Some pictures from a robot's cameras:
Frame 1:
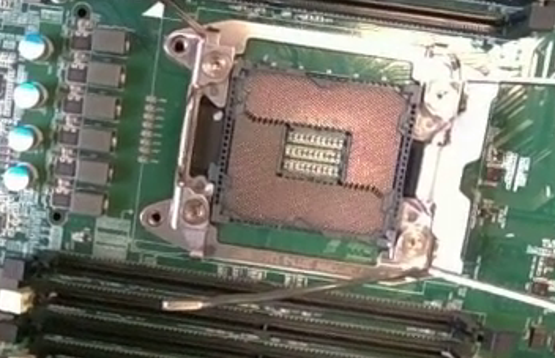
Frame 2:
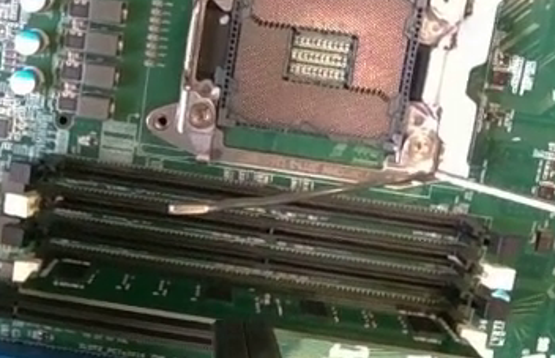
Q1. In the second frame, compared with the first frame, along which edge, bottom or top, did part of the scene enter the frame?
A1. Bottom

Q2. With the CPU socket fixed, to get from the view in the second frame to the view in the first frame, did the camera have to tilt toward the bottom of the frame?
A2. No

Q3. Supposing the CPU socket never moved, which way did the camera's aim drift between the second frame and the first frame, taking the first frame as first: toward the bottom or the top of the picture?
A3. The bottom

